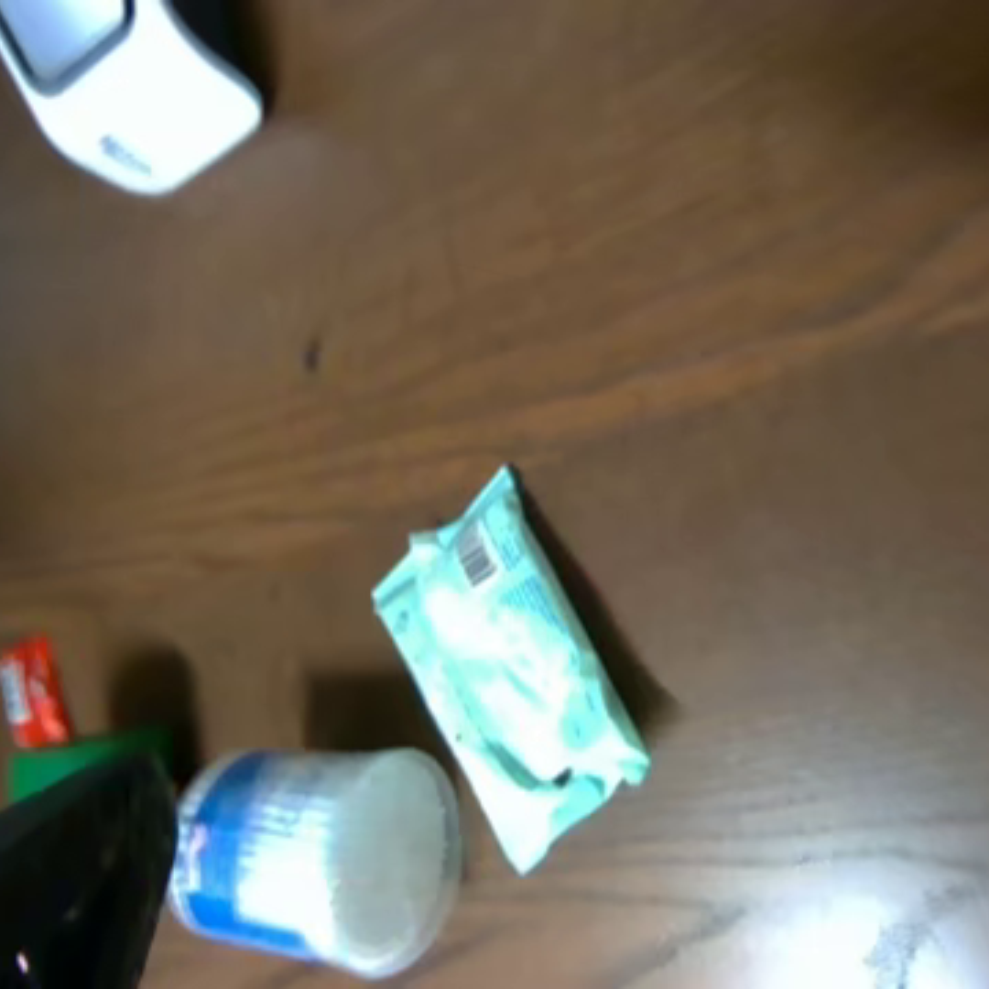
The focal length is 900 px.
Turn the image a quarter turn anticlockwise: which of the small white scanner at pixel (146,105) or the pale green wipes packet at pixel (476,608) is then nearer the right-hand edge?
The pale green wipes packet.

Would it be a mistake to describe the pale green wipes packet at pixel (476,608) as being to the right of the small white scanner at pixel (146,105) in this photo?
No.

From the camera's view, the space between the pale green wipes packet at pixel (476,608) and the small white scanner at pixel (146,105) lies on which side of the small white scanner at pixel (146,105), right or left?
Right.

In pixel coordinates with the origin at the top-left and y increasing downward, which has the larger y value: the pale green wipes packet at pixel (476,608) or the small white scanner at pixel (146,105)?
The pale green wipes packet.

